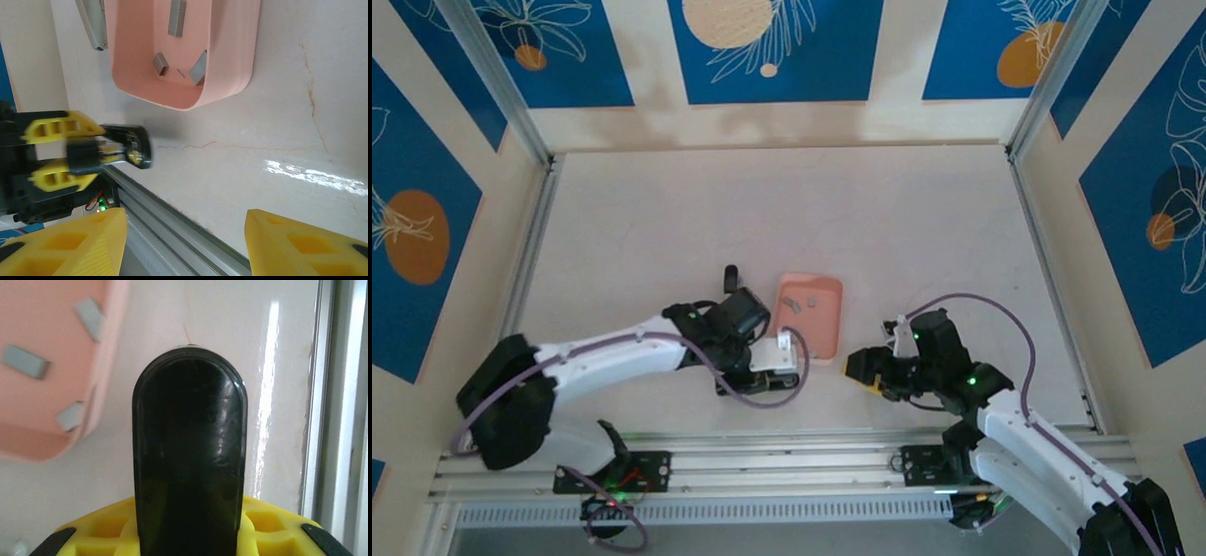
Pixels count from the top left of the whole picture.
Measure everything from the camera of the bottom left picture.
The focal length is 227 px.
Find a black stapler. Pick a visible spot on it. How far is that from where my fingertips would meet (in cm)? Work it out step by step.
Where the fingertips would meet: at (188, 501), depth ≈ 9.4 cm
Black stapler: at (189, 452), depth ≈ 5.0 cm
Ahead = object depth - fingertip depth = 5.0 - 9.4 = -4.4 cm
Right of the fingertips ≈ 0.0 cm
Down from the fingertips ≈ -2.7 cm
Distance = √(ahead² + right² + down²) = √((-4.4)² + 0.0² + (-2.7)²) = 5.2 cm
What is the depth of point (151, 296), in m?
0.144
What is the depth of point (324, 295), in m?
0.149
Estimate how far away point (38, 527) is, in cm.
14.6
